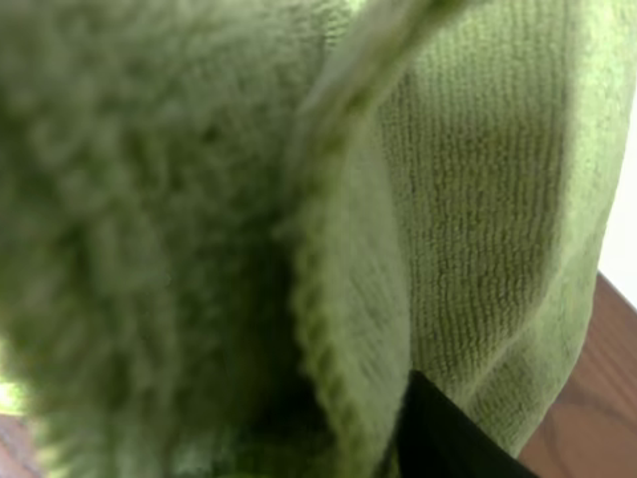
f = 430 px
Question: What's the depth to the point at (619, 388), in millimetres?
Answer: 275 millimetres.

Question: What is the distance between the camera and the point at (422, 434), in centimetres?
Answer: I'd say 7.0 centimetres.

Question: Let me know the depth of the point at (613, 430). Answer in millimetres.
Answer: Around 265 millimetres.

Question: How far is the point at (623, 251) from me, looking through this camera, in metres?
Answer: That's 0.298 metres.

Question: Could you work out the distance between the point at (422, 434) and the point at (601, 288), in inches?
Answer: Roughly 11.2 inches in a straight line.

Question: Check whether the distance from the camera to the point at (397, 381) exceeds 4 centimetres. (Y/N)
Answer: Y

